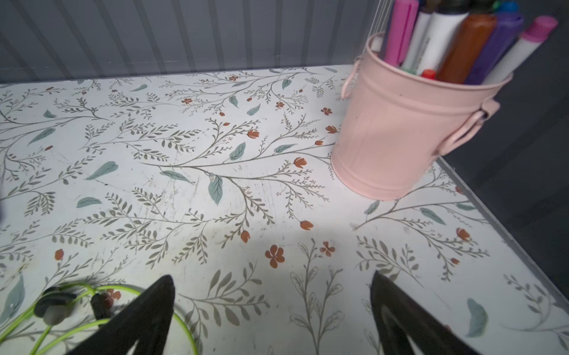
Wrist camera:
From the camera's point of view, which is nearer: pixel [54, 327] or pixel [142, 138]?
A. pixel [54, 327]
B. pixel [142, 138]
Answer:
A.
how far away is pixel [474, 250] from pixel [142, 138]
A. 37 centimetres
B. 17 centimetres
Answer:
A.
Find the depth of pixel [308, 263].
A. 17 centimetres
B. 8 centimetres
C. 11 centimetres
D. 24 centimetres
Answer:
A.
What's the depth of pixel [303, 22] in this frame?
A. 158 centimetres
B. 36 centimetres
C. 17 centimetres
D. 75 centimetres
Answer:
B.
what's the real distance pixel [308, 263] to pixel [72, 236]
A. 6 centimetres
B. 38 centimetres
C. 20 centimetres
D. 11 centimetres
Answer:
C.
